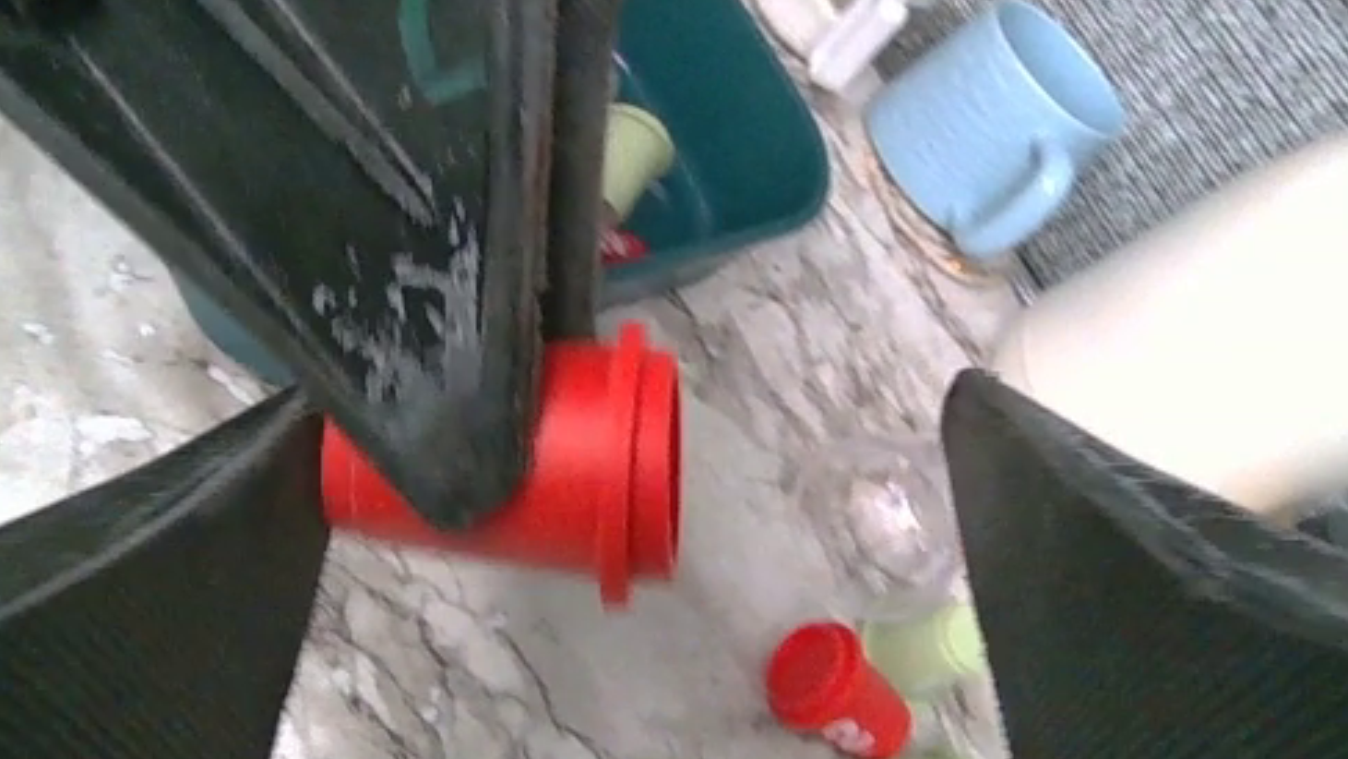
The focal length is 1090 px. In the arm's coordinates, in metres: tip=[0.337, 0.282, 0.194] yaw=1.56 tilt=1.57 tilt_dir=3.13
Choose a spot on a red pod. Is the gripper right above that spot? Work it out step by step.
Red pod: at (826, 691)
Spot straight below the gripper: (620, 412)
Gap right in the picture ≈ 0.162 m
Gap up in the picture ≈ 0.036 m, ignoring height (the point only appears below the landing spot because of the viewpoint)
Picture right, in the arm's axes = (cos(yaw), sin(yaw)) = (cos(1.56), sin(1.56)) = (0.011, 1.000)
Picture up, in the arm's axes = (-sin(yaw), cos(yaw)) = (-1.000, 0.011)
Move = gap right * picture right + gap up * picture up = 0.162 * (0.011, 1.000) + 0.036 * (-1.000, 0.011) = (-0.034, 0.162) m
New position = tip + move = (0.337, 0.282) + (-0.034, 0.162) = (0.303, 0.444) m
Length of the move = sqrt((-0.034)^2 + 0.162^2) = 0.166 m
Lined up (within 0.02 m)? 0.166 >= 0.02, so no
